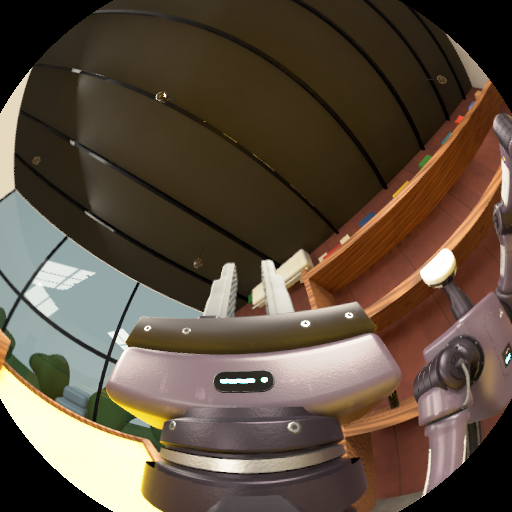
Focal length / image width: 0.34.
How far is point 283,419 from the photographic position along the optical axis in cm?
2.9

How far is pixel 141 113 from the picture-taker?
4.292 ft

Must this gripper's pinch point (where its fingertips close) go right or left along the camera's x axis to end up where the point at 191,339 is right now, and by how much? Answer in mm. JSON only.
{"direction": "left", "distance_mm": 20}

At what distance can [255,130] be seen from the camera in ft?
5.351

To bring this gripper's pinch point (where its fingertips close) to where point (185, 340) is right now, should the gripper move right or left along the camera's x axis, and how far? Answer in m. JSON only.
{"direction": "left", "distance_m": 0.022}

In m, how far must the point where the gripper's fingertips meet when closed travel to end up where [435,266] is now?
0.530

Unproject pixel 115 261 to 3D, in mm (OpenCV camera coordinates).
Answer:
(-2833, 111, 2776)

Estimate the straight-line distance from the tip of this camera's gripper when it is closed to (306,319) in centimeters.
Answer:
9.8

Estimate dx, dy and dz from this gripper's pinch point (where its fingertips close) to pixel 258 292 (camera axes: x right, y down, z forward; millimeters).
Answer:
(48, 594, 2739)

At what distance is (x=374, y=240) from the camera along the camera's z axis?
1.463 metres

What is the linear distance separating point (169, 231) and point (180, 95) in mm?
1906

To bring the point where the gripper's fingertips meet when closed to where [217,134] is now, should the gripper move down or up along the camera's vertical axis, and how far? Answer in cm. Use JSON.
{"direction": "up", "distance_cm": 134.3}

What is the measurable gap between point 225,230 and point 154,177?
4.117 ft

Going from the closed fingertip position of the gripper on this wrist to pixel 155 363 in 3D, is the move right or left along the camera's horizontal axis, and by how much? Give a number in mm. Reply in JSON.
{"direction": "left", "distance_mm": 31}

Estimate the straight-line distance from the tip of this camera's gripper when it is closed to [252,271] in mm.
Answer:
2874

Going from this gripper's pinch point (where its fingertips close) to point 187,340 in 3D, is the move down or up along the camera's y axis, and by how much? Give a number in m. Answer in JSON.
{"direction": "down", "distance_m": 0.020}

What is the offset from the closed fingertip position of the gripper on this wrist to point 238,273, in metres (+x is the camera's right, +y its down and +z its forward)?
(-0.297, 0.290, 2.884)

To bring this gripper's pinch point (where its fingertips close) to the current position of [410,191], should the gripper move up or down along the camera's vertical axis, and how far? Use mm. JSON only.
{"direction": "up", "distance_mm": 607}

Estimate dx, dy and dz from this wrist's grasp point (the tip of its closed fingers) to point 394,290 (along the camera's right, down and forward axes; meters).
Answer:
(0.981, 0.228, 0.796)

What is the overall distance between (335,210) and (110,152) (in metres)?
3.319
